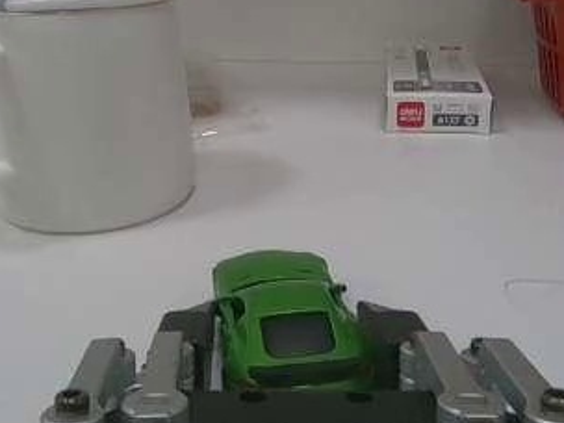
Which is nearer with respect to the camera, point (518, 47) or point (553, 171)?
point (553, 171)

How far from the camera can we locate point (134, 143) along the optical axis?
29.0cm

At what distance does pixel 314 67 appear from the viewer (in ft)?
1.87

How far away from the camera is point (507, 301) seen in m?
0.24

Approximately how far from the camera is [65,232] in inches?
11.64

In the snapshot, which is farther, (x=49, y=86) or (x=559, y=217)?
(x=559, y=217)

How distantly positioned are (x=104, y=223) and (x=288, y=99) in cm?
22.3

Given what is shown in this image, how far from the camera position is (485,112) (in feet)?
1.32

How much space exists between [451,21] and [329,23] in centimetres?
9.6

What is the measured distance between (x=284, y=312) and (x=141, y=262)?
0.10 meters

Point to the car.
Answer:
(282,318)

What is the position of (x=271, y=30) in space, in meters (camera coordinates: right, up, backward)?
(-0.009, 0.150, -0.591)

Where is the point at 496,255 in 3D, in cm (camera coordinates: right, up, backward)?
(7.9, -1.6, -27.4)

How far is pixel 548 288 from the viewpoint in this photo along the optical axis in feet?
0.82

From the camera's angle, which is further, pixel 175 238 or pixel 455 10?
pixel 455 10

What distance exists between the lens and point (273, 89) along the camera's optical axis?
510 mm

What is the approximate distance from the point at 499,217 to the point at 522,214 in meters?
0.01

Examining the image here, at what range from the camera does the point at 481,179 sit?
0.34m
